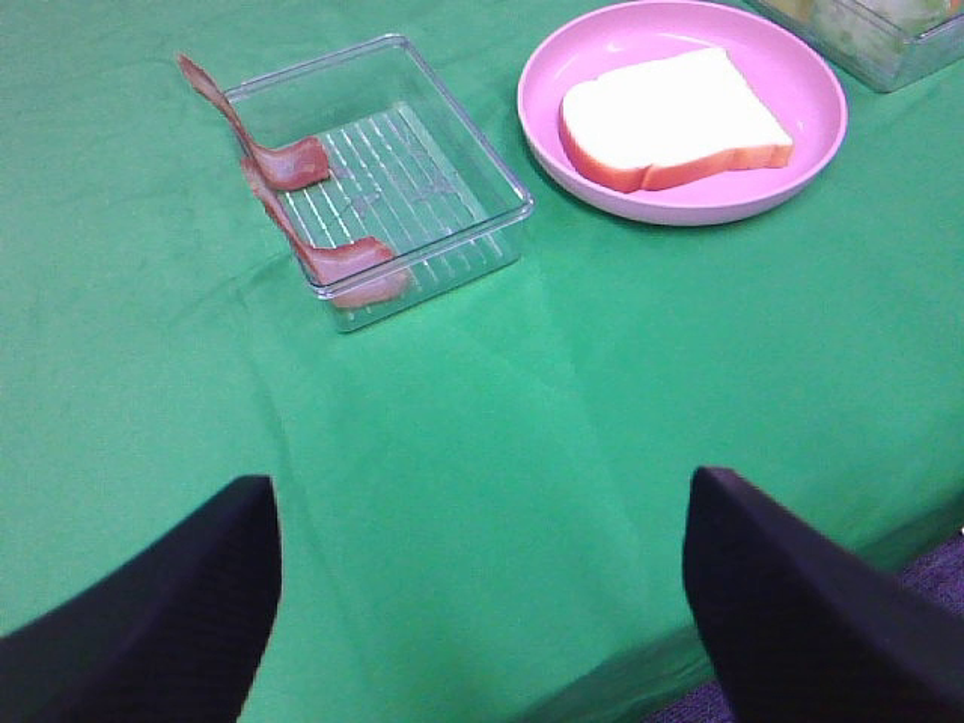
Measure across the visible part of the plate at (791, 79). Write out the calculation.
True span ≈ 20.7 cm
Edge pixels: (518, 112), (847, 112)
Apparent span = 847 − 518 = 329 px
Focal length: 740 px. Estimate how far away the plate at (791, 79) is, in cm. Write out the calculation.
Distance from the camera = focal length × true span ÷ apparent span = 740 × 20.7 ÷ 329 = 46.6 cm
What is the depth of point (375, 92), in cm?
53.2
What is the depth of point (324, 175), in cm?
50.1
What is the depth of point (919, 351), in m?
0.408
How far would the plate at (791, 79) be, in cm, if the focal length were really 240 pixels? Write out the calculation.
Distance from the camera = focal length × true span ÷ apparent span = 240 × 20.7 ÷ 329 = 15.1 cm
